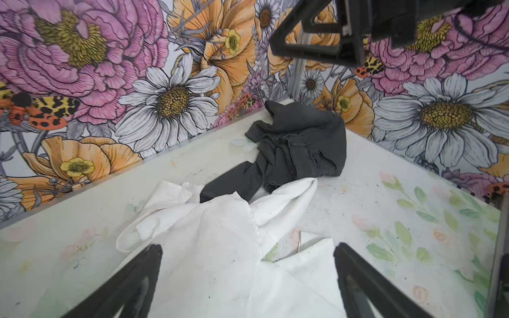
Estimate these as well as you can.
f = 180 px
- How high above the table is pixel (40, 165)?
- ~7.8 cm
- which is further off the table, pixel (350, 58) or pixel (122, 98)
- pixel (350, 58)
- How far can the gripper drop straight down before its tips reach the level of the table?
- ~28.9 cm
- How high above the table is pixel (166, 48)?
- ~25.7 cm
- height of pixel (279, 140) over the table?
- ~5.1 cm
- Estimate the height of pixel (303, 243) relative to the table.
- ~0.0 cm
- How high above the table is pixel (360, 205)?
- ~0.0 cm
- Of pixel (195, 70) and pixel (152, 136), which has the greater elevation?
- pixel (195, 70)
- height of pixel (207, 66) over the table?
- ~19.5 cm
